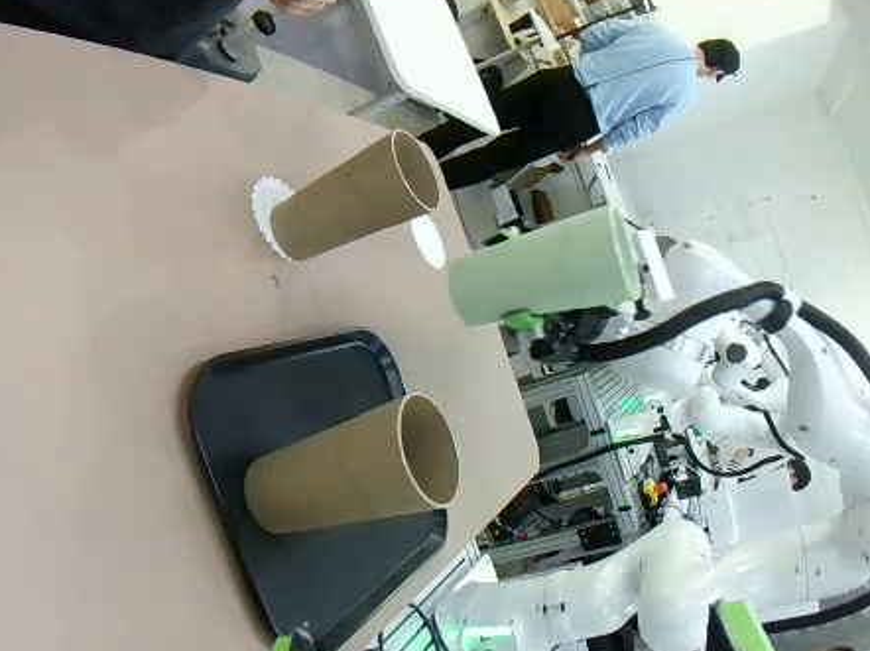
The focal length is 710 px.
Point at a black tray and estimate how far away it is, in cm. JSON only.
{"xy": [256, 400], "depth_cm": 60.1}
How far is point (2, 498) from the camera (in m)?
0.36
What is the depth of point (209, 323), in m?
0.57
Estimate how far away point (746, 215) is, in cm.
508.9
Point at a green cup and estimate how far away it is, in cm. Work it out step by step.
Pixel: (579, 262)
Edge pixels: (531, 234), (556, 311)
Size in the image = sqrt((556 - 531)^2 + (311 - 234)^2) = 81 px
Real size ≈ 7.3 cm
Distance from the camera = focal length * real size / size in the image = 710 * 7.3 / 81 = 64.0 cm
